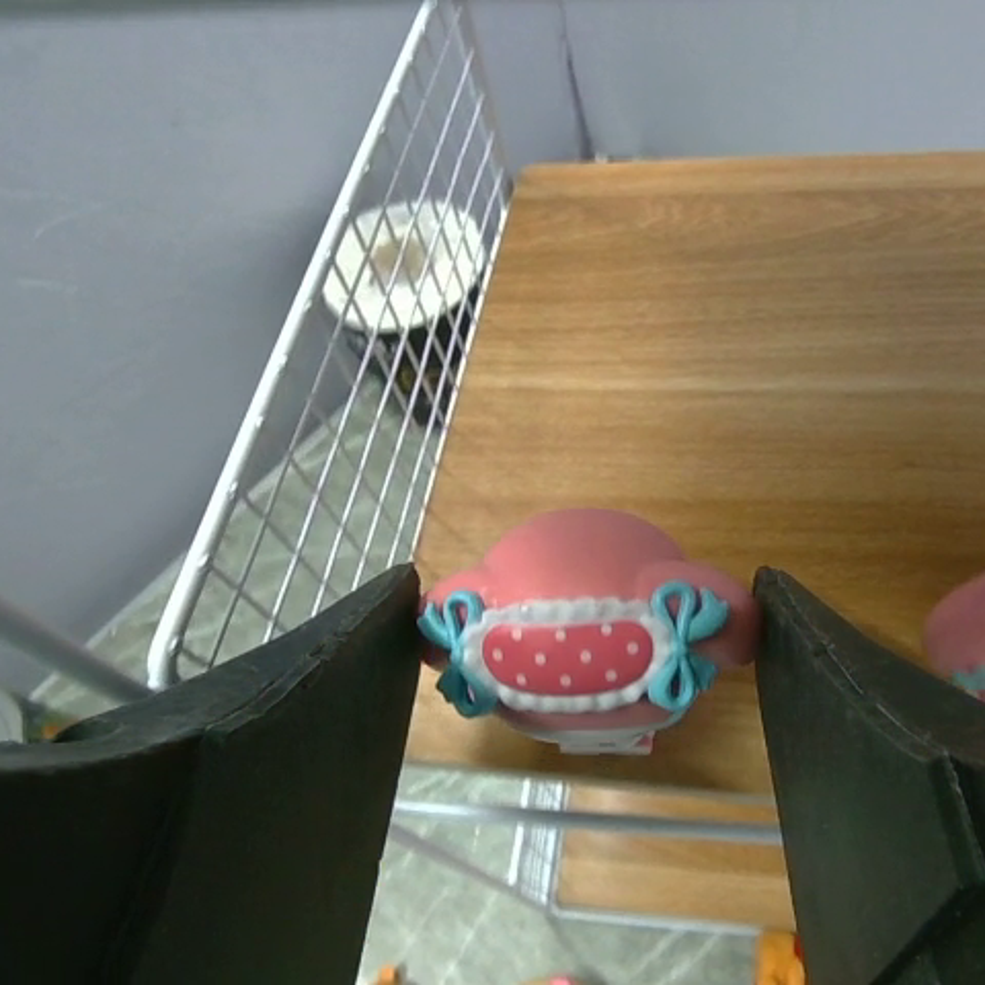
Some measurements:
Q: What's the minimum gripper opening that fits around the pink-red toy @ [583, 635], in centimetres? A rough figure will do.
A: 4 cm
